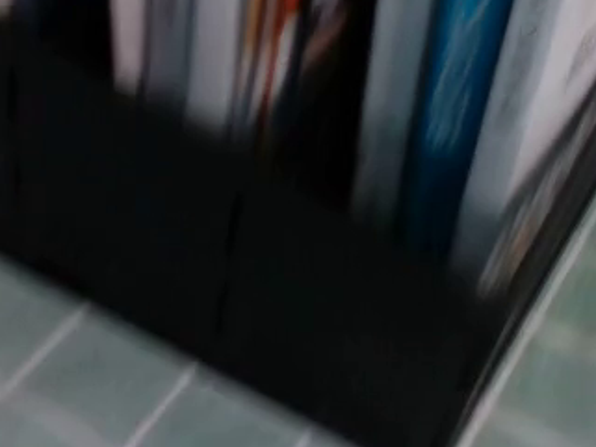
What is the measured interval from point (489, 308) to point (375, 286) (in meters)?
0.04

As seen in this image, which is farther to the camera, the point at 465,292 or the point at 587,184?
the point at 587,184

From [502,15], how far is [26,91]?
0.480 feet

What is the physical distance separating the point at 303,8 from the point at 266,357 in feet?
0.38

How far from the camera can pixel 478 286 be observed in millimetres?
294

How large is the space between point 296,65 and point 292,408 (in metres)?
0.12

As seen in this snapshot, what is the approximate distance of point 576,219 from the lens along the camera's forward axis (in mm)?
441

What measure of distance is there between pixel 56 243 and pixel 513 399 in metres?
0.17

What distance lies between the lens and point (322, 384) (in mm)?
361

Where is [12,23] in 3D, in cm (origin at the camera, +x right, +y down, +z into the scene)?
(-8.3, -5.9, 33.2)

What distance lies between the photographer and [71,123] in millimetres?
344

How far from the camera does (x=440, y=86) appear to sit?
31.4 cm

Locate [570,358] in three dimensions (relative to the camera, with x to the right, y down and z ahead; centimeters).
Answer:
(9.8, 4.9, 40.0)

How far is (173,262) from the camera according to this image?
1.188 ft

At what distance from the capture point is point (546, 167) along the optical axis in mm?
342

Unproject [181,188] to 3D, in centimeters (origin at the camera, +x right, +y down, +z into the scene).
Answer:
(-3.5, -1.1, 33.4)

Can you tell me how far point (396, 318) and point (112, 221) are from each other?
103mm

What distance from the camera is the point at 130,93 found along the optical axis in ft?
1.05

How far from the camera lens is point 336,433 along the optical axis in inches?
14.66

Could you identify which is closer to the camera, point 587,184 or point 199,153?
point 199,153
